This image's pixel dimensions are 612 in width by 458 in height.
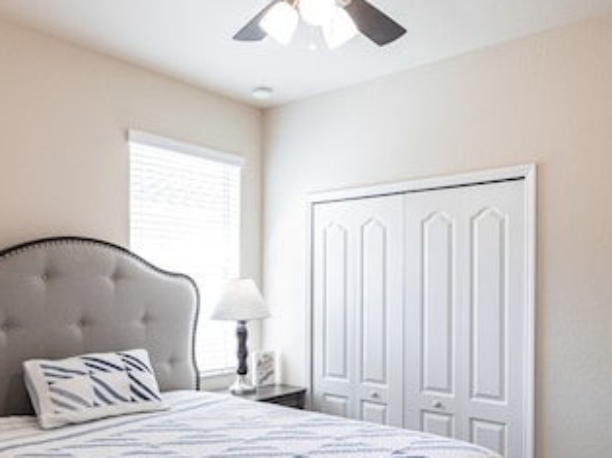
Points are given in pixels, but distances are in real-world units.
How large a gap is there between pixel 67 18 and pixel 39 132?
1.94 ft

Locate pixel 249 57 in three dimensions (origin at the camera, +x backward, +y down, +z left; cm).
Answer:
(-334, -98, 32)

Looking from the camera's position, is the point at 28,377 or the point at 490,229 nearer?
the point at 28,377

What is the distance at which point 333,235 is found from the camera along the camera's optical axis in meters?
3.80

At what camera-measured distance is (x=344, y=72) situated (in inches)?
141

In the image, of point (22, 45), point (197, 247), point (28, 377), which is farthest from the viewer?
point (197, 247)

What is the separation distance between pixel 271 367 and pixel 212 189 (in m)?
1.32

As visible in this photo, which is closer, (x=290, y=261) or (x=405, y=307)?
(x=405, y=307)

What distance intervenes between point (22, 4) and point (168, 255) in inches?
60.8

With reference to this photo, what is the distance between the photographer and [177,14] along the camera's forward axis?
284 centimetres

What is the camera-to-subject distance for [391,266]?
3.48m

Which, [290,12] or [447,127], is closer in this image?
[290,12]

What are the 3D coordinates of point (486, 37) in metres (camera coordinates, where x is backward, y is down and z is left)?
(-3.08, -1.01, -0.98)

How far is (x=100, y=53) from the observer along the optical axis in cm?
329

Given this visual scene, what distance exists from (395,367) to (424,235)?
2.79 feet

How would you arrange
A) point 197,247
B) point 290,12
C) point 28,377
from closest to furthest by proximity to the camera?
1. point 290,12
2. point 28,377
3. point 197,247

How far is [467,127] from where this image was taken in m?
3.24

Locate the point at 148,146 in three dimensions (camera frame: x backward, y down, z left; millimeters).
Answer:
(-3505, -494, 973)

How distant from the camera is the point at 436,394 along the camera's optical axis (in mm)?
3195

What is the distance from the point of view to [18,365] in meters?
2.62

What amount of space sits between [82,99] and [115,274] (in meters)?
0.99

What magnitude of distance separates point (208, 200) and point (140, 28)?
1.24m

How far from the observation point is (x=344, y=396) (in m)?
3.63
